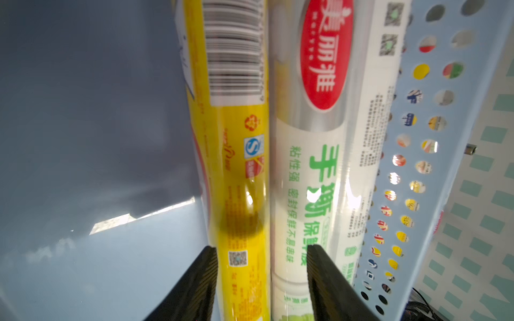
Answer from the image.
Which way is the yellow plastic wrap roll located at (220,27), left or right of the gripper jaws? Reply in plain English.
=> Compared with the jaws, the yellow plastic wrap roll located at (220,27) is off to the left.
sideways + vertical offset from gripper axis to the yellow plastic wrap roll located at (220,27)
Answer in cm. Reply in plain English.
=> In gripper coordinates, pointing the fingers straight at the yellow plastic wrap roll located at (220,27) calls for a shift of 1.4 cm to the left and 9.7 cm up.
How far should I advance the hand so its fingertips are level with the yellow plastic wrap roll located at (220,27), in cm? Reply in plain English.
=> The forward distance from the fingertips along the gripper's axis to the yellow plastic wrap roll located at (220,27) is 1.4 cm.
